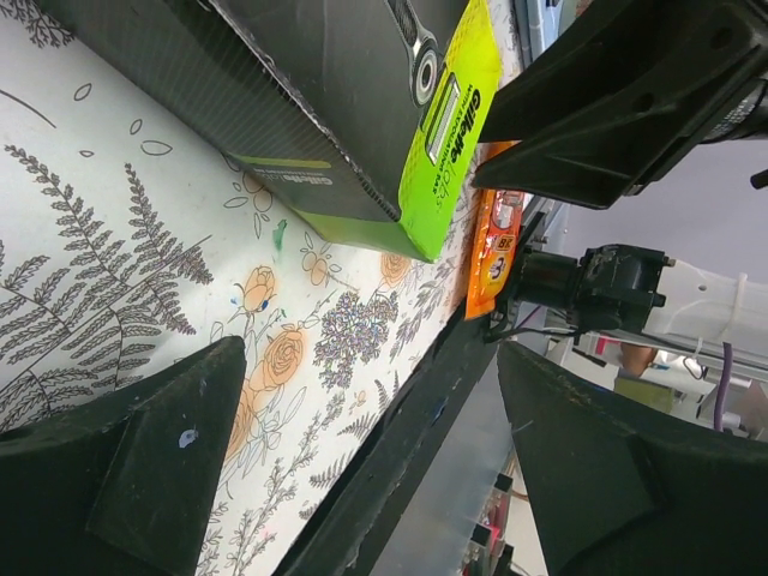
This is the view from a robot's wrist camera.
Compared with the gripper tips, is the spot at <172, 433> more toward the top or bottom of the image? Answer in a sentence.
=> The spot at <172, 433> is nearer the bottom of the image than the gripper tips.
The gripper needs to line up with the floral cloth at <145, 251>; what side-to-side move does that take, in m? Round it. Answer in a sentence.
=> The side-to-side move that centers the gripper on the floral cloth at <145, 251> is 0.07 meters to the left.
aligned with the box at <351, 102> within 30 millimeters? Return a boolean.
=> false
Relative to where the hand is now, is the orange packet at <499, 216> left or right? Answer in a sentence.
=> With respect to the fingers, the orange packet at <499, 216> is located on the right.
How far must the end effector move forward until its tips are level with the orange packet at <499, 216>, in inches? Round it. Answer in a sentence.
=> Moving straight along its axis, the tool tip reaches the level of the orange packet at <499, 216> after 8 inches.
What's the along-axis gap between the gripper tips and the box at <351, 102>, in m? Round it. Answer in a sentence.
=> The forward offset of the box at <351, 102> from the gripper's fingertips along the tool axis is 0.04 meters.
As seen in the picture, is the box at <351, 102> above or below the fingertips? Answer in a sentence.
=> In the picture, the box at <351, 102> is above the fingertips.
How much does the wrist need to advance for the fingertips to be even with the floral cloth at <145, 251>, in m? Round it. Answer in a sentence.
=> Looking down the gripper's axis, the fingertips are behind the floral cloth at <145, 251> by 0.02 meters.
